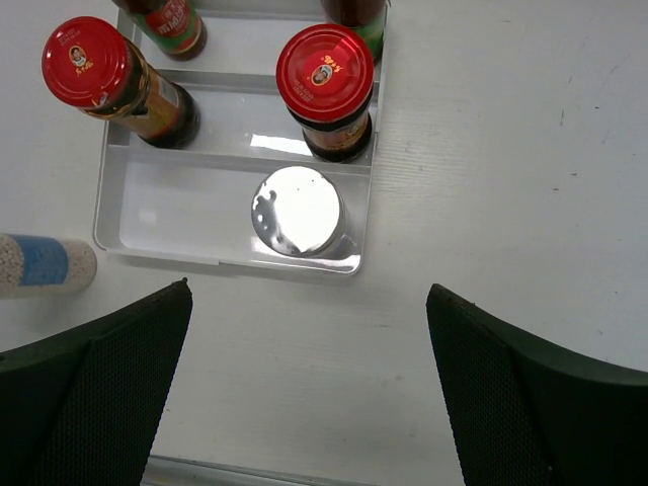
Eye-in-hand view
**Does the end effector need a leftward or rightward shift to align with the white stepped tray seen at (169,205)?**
Left.

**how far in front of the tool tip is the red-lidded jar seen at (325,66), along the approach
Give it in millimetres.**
Roughly 181 mm.

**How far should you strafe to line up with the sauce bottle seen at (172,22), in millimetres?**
Left 135 mm.

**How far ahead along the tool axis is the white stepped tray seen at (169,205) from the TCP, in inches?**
Roughly 8.5 in.

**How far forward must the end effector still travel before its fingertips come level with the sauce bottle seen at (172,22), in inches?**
Roughly 12.1 in.

